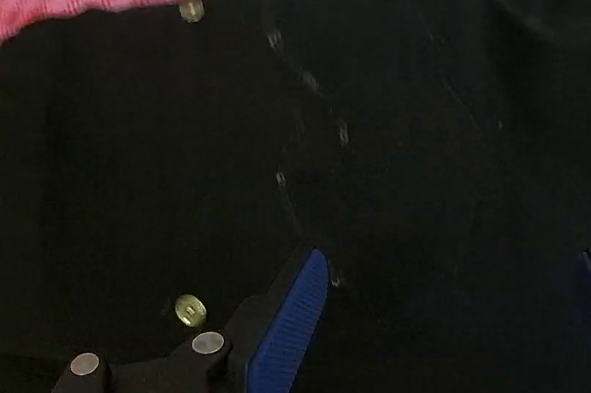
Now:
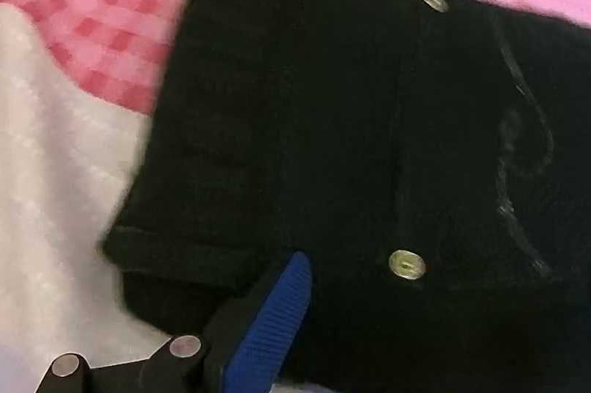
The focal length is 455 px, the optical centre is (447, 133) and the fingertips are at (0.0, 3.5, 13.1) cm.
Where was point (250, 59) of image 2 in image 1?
[33, 138]
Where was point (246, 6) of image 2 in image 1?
[27, 87]
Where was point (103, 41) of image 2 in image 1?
out of view
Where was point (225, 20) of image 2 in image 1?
[13, 106]
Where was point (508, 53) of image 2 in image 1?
[279, 43]
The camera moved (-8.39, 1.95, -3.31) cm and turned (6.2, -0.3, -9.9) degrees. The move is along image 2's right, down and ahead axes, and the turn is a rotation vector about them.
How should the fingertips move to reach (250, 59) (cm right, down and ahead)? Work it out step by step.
In image 1: (33, 138)
Lens distortion: too large to triangulate
Depth ~ 15.0 cm
Right of the camera ~ -7.0 cm
Down from the camera ~ -2.6 cm
From the fingertips = (right, down, depth) - fingertips = (-7.0, -2.6, 15.0) - (0.0, 3.5, 13.1) = (-7.0, -6.1, 1.9) cm
If I closed now, would that point be between the fingertips? no
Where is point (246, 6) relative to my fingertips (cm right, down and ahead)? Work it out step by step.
In image 1: (27, 87)
Lens distortion: too large to triangulate
Depth ~ 15.7 cm
Right of the camera ~ -7.7 cm
Down from the camera ~ -4.8 cm
From the fingertips = (right, down, depth) - fingertips = (-7.7, -4.8, 15.7) - (0.0, 3.5, 13.1) = (-7.7, -8.3, 2.6) cm
If I closed now, would that point be between the fingertips? no
